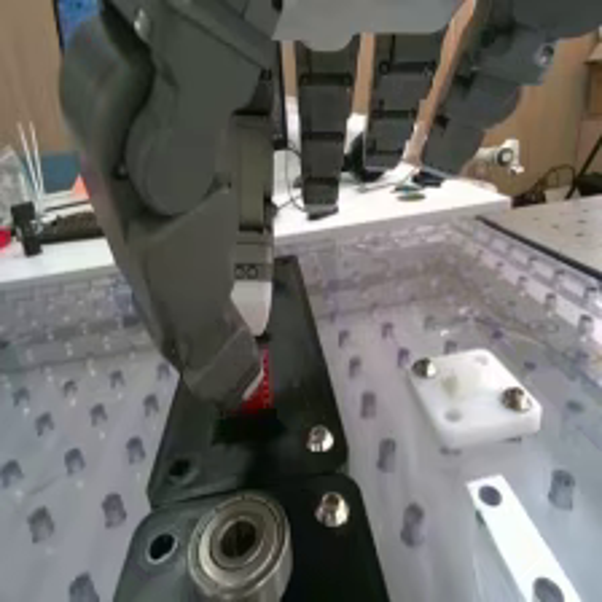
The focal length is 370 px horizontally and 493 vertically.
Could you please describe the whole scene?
A dark grey robotic hand reaches down and pinches a small red part over a black mounting plate. The plate sits on a clear board covered in regularly spaced holes, with a round metal bearing and some white pieces nearby. Behind it is a white table with cables and assorted items.
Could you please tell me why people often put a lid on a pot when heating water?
A lid traps heat, so the water boils sooner and less energy is wasted.
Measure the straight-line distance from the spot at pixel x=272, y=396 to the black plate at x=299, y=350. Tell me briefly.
It comes to 3.1 centimetres.
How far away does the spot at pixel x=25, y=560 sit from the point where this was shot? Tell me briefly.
That's 11.5 centimetres.
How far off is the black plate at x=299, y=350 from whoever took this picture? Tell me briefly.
17.9 centimetres.
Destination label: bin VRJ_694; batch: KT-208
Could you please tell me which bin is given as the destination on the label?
Bin VRJ_694
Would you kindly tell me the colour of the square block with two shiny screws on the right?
The square block is white.
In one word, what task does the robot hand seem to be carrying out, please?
Assembly
